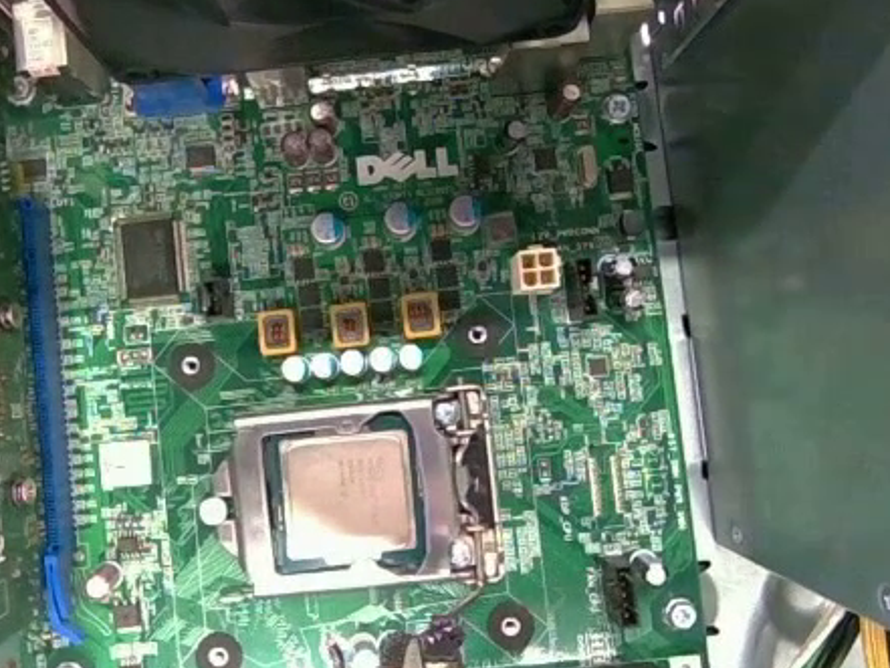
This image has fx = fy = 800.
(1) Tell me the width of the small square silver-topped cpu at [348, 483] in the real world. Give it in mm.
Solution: 32 millimetres
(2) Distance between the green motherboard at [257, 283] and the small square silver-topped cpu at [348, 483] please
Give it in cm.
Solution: 5.7 centimetres
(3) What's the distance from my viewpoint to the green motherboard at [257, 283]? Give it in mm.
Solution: 210 millimetres
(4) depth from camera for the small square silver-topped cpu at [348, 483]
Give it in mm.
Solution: 202 millimetres
